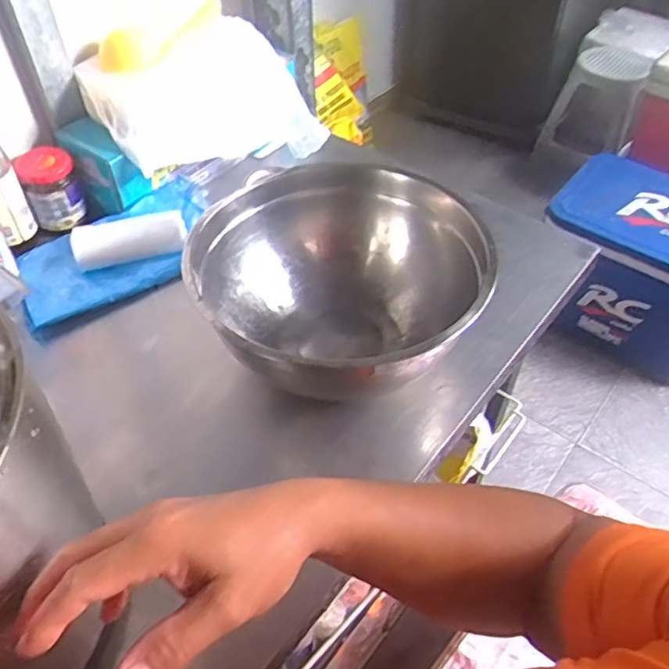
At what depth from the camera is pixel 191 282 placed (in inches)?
22.65

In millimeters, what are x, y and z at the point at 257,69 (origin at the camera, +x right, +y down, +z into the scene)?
(-105, -363, 853)

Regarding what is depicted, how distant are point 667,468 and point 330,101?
4.934 ft

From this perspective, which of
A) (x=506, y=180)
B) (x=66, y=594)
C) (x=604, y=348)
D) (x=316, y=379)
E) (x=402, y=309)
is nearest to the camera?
(x=66, y=594)

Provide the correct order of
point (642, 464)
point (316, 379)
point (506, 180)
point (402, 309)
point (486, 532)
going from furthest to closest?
1. point (506, 180)
2. point (642, 464)
3. point (402, 309)
4. point (316, 379)
5. point (486, 532)

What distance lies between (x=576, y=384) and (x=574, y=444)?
0.741ft

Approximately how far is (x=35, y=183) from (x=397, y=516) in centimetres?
63.2

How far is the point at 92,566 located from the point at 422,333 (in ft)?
1.486

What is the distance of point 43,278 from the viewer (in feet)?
2.500

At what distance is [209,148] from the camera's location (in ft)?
3.132

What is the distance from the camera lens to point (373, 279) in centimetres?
72.3

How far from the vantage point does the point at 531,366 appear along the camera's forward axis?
199.1cm

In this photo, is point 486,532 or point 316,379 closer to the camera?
point 486,532

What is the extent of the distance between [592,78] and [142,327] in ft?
7.933

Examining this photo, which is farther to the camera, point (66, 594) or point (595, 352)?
point (595, 352)

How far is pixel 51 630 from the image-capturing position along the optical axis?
300 millimetres

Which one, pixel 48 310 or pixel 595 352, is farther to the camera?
pixel 595 352

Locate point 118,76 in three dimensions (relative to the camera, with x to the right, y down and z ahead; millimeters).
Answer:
(-277, -331, 797)

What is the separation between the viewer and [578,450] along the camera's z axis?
5.926ft

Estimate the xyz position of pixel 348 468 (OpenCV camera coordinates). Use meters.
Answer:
(0.014, 0.130, 0.603)

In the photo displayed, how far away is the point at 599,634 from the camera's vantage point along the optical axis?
0.330 m

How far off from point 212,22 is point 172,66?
85 mm

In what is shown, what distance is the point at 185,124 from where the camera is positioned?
93.8 centimetres
